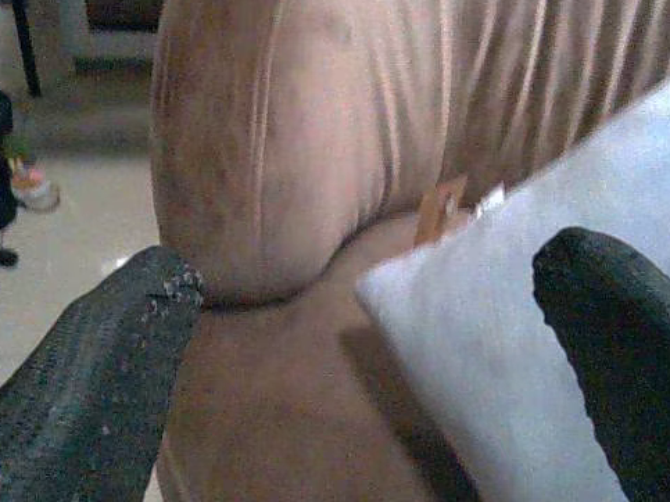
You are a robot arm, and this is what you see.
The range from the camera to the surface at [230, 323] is 19.9 inches.
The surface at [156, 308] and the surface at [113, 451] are 0.8 inches apart.
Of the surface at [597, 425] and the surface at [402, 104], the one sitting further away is the surface at [402, 104].
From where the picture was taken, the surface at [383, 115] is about 21.0 inches away.
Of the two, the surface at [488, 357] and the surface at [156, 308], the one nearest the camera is the surface at [156, 308].
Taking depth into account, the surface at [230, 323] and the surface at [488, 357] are 11.0 inches apart.
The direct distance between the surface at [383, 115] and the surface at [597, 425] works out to 18.5 inches.
